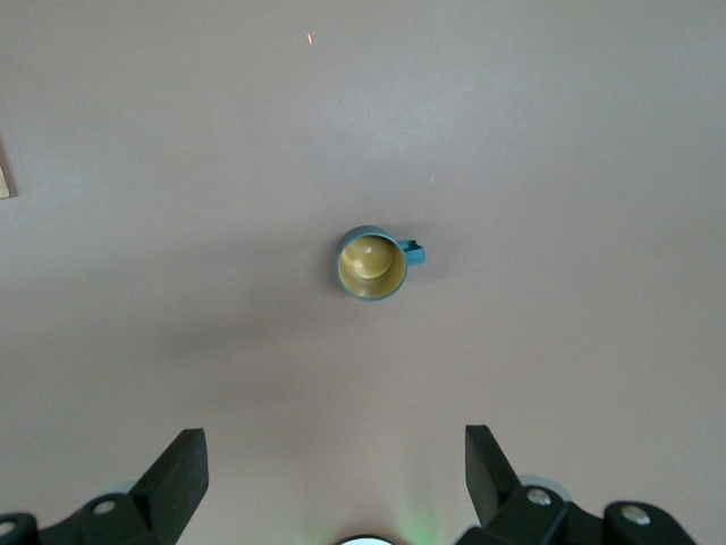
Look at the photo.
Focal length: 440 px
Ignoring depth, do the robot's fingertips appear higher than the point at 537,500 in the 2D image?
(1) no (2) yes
(2) yes
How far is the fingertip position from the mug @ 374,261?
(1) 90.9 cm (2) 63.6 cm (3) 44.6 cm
(3) 44.6 cm
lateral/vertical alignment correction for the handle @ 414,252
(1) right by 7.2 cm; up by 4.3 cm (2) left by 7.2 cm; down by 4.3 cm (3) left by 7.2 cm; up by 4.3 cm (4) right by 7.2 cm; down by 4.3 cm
(1) right by 7.2 cm; up by 4.3 cm
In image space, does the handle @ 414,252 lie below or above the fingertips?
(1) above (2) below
(1) above
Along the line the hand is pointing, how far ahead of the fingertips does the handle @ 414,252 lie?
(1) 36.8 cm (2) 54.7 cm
(1) 36.8 cm
